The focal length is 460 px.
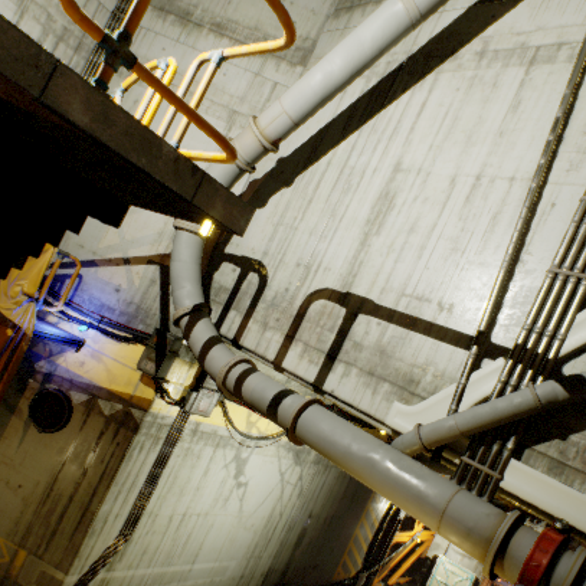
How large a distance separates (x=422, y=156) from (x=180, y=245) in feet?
12.9

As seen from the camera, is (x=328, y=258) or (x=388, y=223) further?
(x=328, y=258)

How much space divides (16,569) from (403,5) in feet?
36.3

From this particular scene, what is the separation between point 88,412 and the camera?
8499mm

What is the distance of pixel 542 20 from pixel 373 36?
2192mm

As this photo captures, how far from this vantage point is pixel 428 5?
6.12 metres

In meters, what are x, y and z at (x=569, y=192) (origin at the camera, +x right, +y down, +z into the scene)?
(3.06, -1.09, 5.16)

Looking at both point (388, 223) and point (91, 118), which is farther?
point (388, 223)

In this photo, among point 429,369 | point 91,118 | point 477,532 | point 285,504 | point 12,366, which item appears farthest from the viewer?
point 285,504

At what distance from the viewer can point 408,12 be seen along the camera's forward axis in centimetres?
616

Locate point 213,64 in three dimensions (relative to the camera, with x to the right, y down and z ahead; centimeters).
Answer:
(-71, -204, 434)

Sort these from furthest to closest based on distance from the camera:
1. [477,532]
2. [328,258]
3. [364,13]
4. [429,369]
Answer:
[364,13]
[328,258]
[429,369]
[477,532]

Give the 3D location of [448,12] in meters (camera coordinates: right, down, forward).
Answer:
(2.38, -4.25, 7.38)

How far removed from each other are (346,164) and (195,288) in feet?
10.2

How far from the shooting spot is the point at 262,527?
457 inches

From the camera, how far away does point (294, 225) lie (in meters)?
7.69

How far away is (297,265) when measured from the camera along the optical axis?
7300 mm

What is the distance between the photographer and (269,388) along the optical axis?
5.98m

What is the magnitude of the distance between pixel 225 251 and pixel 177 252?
3.96ft

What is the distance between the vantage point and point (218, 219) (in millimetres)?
3275

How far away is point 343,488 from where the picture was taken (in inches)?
547

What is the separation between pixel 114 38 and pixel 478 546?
181 inches

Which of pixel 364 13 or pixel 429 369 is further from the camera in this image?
pixel 364 13
